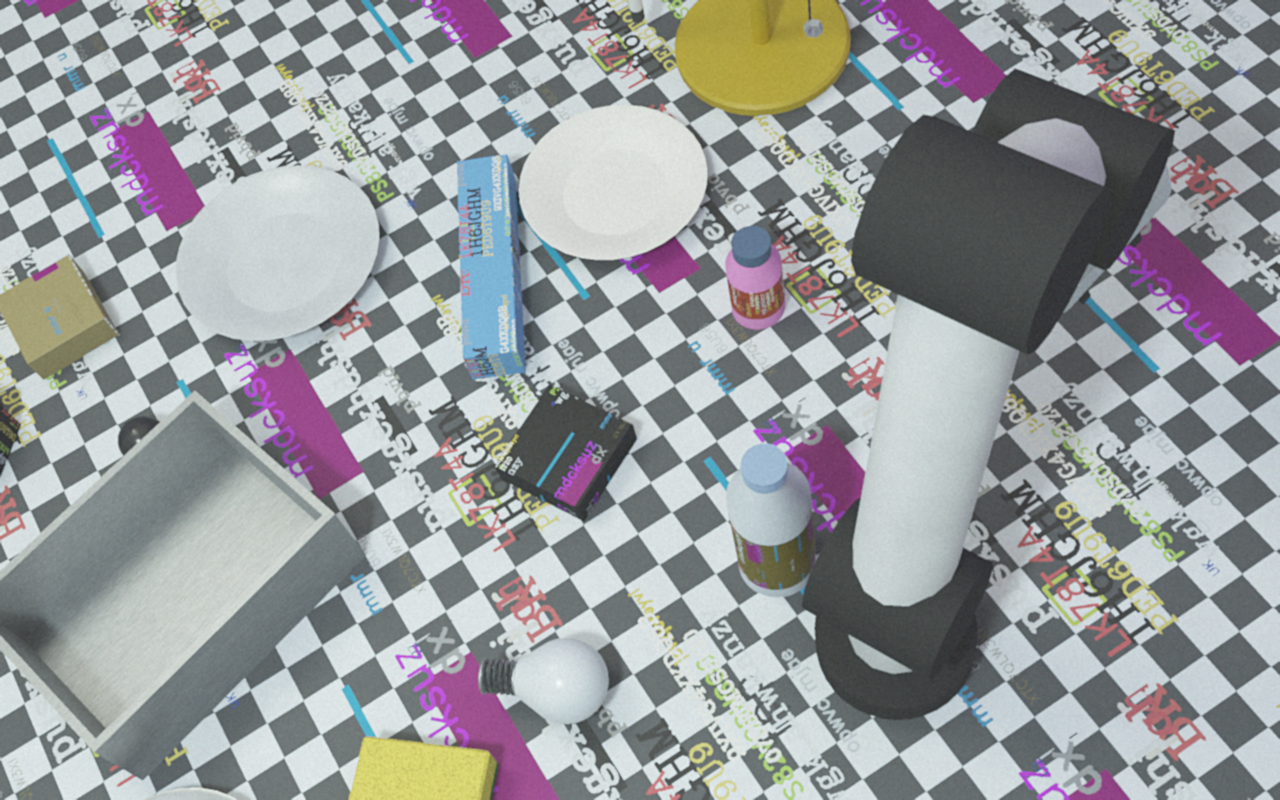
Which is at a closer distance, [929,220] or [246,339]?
[929,220]

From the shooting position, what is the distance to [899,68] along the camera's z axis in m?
1.302

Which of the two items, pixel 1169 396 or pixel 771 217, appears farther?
pixel 771 217

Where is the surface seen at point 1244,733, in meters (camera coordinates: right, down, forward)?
(0.404, 0.223, 0.997)

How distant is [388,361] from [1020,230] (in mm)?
681

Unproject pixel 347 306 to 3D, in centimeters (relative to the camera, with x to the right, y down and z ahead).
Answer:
(-24.7, -7.9, 126.0)

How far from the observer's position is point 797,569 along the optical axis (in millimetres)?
1050

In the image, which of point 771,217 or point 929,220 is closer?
point 929,220

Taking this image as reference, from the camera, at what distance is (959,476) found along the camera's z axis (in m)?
0.813

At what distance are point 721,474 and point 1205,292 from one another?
403mm

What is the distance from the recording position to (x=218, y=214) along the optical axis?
1.305m

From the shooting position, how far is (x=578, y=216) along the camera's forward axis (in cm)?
126.7

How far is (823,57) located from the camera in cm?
130.1

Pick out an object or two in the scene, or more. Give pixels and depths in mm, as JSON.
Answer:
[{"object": "box", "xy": [566, 452], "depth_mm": 1135}]

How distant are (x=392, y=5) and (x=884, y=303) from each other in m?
0.572

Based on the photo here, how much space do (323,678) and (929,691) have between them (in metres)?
0.441

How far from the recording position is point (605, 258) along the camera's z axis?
1.223m

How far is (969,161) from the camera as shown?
680 millimetres
